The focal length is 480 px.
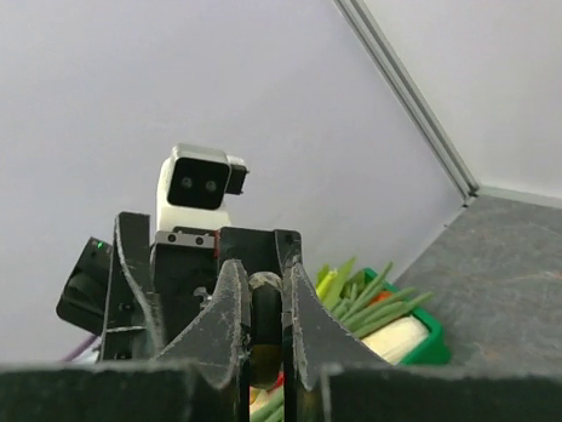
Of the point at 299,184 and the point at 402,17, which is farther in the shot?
the point at 299,184

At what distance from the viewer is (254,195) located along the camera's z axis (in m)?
0.83

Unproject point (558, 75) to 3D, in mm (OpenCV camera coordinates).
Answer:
(356, -173, 607)

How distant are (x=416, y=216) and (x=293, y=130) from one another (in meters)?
0.31

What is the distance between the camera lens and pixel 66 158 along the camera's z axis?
0.71 m

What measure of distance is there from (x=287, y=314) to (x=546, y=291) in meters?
0.65

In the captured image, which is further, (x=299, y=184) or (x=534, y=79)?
(x=299, y=184)

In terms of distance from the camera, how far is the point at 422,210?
0.95m

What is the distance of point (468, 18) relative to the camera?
0.66 meters

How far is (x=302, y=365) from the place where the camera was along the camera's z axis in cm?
7.5

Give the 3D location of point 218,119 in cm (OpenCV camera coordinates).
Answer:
(-10.3, -15.1, 78.3)

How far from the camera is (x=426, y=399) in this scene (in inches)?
1.29

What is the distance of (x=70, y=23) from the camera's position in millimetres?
686

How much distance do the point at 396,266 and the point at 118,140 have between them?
543 mm

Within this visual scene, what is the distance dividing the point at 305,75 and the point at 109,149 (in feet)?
1.15

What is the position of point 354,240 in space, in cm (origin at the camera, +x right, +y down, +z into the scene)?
(14.0, 5.7, 91.0)

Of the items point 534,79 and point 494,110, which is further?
point 494,110

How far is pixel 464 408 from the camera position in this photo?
0.106ft

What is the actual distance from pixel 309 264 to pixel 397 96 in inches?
13.93

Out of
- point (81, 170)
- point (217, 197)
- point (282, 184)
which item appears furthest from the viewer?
point (282, 184)

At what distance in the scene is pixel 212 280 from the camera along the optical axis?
334 mm

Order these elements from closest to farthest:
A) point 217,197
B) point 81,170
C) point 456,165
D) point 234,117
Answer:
point 217,197, point 81,170, point 234,117, point 456,165

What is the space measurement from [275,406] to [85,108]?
20.24 inches
